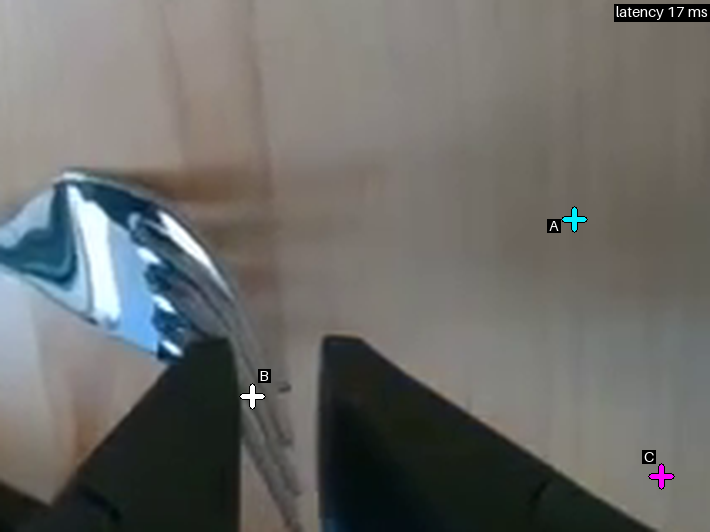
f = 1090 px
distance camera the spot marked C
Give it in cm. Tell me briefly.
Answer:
Roughly 10.9 cm from the viewpoint.
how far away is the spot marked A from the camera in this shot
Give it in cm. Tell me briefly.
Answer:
Roughly 10.2 cm.
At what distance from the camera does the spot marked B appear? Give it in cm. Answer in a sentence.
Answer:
The camera is 13.5 cm from the spot marked B.
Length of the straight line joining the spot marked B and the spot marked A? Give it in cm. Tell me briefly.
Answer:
Estimated: 5.1 cm.
